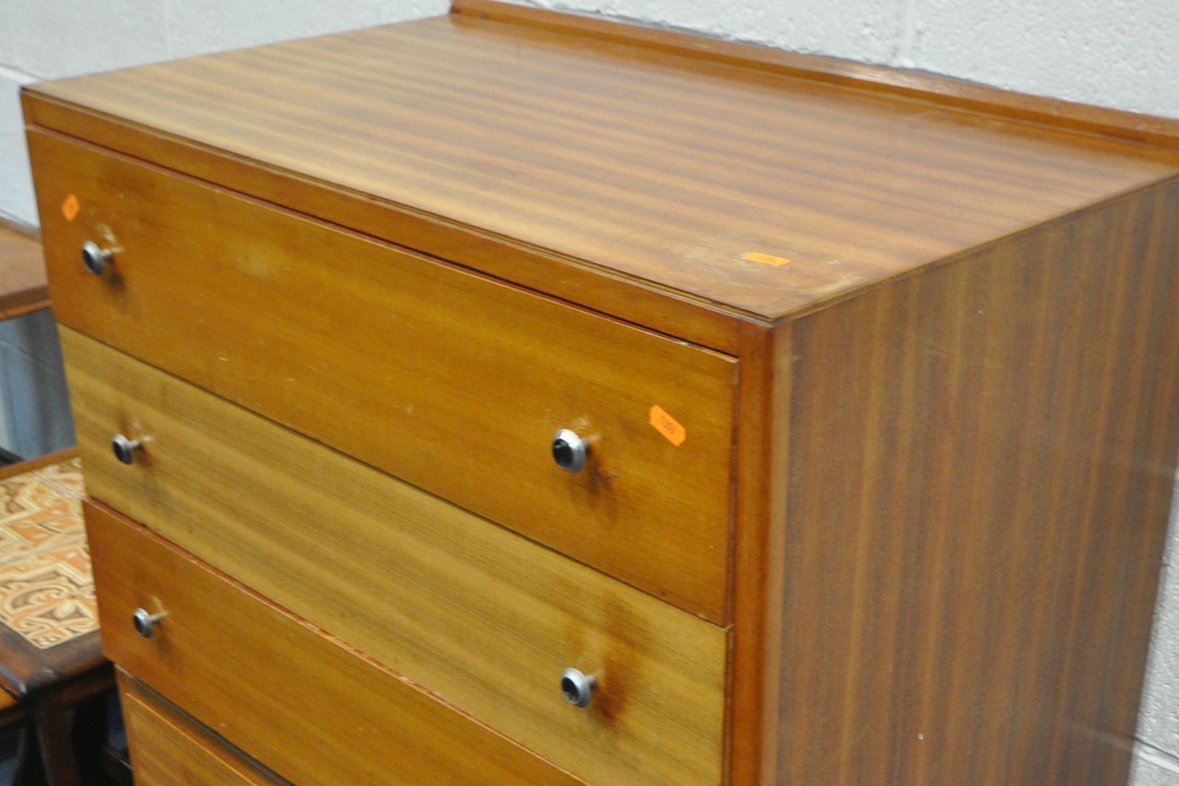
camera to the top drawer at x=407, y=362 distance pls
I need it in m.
1.755
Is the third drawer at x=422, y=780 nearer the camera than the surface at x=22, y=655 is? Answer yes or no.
yes
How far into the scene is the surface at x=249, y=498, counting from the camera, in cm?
200.2
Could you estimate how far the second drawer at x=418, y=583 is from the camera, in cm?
183.9
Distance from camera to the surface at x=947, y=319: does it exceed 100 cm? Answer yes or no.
yes
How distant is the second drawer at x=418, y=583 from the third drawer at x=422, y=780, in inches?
7.3
